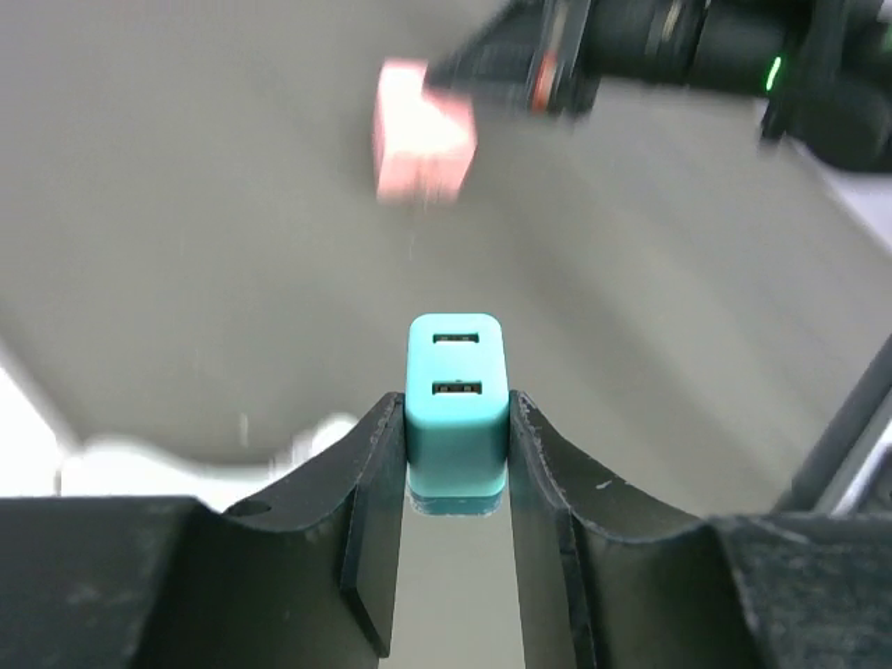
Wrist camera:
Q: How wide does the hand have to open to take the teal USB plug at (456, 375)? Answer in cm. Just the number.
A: 2.4
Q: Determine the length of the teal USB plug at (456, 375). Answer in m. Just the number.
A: 0.053
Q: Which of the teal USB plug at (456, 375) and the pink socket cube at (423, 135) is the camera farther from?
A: pink socket cube
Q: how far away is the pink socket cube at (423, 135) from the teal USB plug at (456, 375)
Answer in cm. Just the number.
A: 26.3
